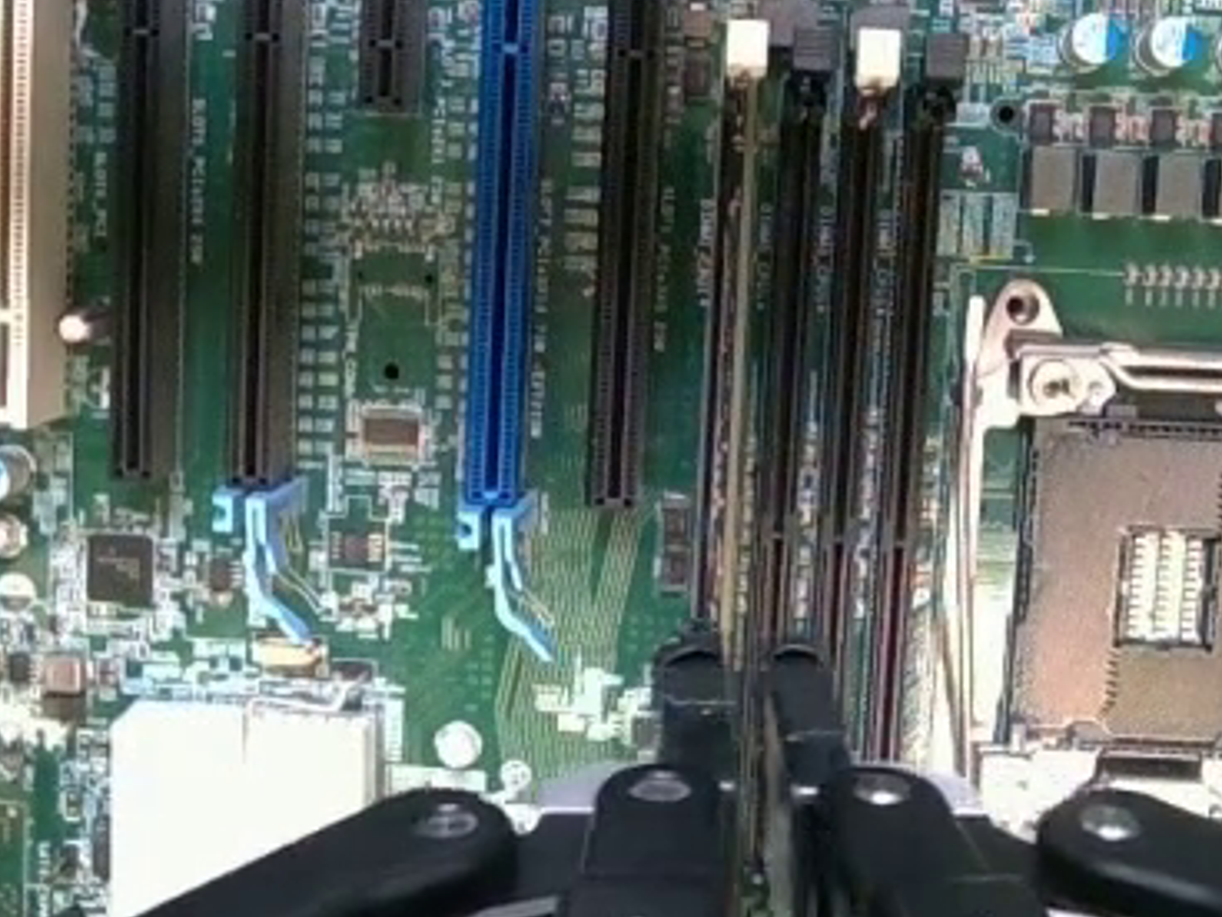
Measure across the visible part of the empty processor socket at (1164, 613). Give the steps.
True size ~ 5.5 cm
Edges: (1154, 743), (1181, 425)
Size in the image = sqrt((1181 - 1154)**2 + (743 - 425)**2) = 319 px
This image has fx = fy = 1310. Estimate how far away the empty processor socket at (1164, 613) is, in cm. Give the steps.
Distance = focal length * true size / size in the image = 1310 * 5.5 / 319 = 22.6 cm
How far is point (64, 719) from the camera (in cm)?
23.2
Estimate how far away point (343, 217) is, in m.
0.23
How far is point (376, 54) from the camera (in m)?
0.21
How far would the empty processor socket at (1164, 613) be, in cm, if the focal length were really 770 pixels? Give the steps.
Distance = focal length * true size / size in the image = 770 * 5.5 / 319 = 13.3 cm
